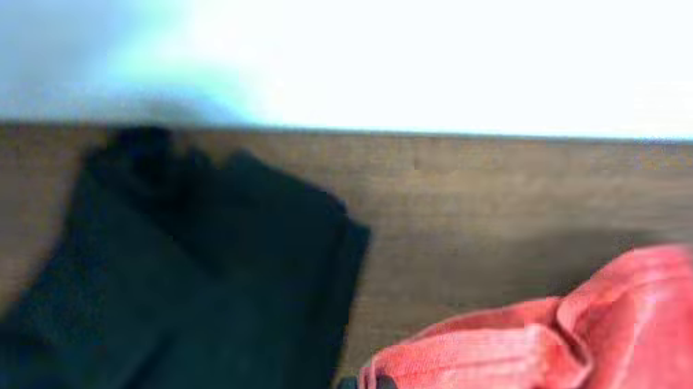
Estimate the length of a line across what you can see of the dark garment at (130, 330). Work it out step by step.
Physical size ≈ 14.1 cm
Edge pixels: (19, 300), (328, 385)
Size in the image = sqrt((328 - 19)^2 + (385 - 300)^2) = 320 px
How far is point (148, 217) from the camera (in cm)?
17.5
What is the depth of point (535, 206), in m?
0.208
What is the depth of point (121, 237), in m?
0.174
